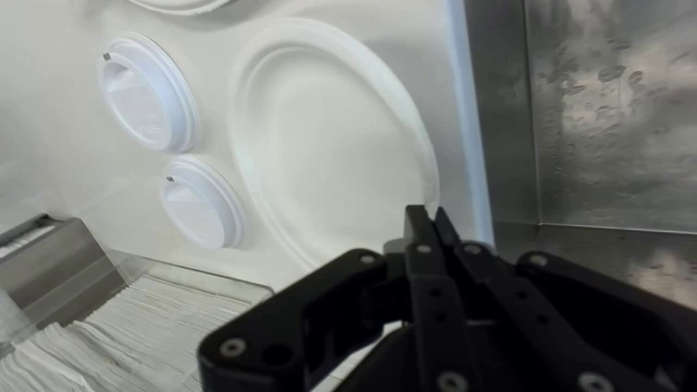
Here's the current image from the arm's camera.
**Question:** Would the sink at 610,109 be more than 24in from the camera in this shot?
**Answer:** No.

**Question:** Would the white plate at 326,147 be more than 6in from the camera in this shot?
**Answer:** Yes.

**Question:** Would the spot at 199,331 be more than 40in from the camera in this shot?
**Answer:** No.

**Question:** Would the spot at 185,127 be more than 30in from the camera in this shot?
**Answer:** No.

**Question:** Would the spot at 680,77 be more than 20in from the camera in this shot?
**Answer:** No.

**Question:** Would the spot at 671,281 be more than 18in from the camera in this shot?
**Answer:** No.

